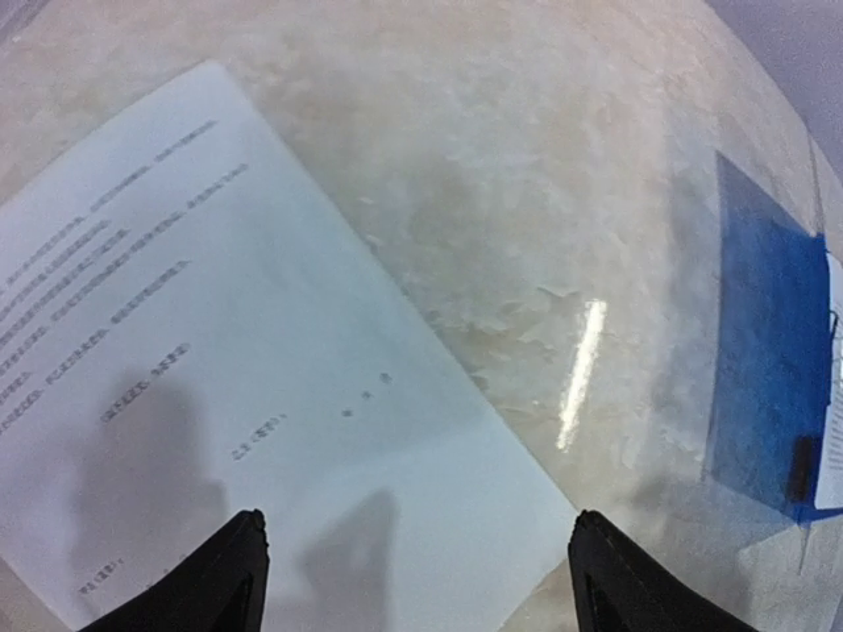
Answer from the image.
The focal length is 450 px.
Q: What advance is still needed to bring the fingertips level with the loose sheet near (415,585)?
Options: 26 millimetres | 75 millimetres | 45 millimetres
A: 45 millimetres
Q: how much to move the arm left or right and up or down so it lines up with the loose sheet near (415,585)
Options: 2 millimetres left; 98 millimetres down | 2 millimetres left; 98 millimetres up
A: 2 millimetres left; 98 millimetres down
